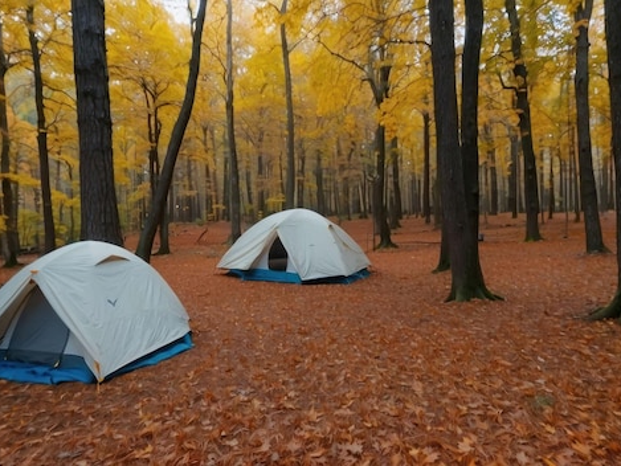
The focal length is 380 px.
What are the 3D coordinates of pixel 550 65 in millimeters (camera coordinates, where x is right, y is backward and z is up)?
(7235, -11325, 5047)

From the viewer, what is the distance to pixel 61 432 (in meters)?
3.22

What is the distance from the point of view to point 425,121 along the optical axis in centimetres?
1825

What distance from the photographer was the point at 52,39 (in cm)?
1145

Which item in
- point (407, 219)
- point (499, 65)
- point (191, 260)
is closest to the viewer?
point (499, 65)

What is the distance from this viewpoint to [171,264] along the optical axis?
43.6 ft

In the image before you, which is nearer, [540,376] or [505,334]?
[540,376]

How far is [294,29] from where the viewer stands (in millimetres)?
8291

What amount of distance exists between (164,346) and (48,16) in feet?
38.5

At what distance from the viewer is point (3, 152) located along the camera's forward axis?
12548mm

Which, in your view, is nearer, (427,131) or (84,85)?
(84,85)

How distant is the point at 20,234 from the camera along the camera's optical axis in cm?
2111

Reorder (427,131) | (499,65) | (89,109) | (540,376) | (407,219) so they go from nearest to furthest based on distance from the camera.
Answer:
(540,376), (89,109), (499,65), (427,131), (407,219)

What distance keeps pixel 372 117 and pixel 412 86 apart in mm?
9660

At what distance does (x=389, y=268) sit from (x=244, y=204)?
23.5m

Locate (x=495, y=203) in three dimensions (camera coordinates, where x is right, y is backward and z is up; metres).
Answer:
(12.73, -25.83, 2.04)

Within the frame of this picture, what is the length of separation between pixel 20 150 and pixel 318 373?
20.6m

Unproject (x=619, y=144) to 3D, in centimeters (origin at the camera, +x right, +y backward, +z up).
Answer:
(381, -462, 109)

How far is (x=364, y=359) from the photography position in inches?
168

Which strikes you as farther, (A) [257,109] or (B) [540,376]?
(A) [257,109]

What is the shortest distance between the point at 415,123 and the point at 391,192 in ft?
20.1

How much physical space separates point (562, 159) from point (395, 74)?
17317 mm

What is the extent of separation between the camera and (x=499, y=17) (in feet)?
36.6
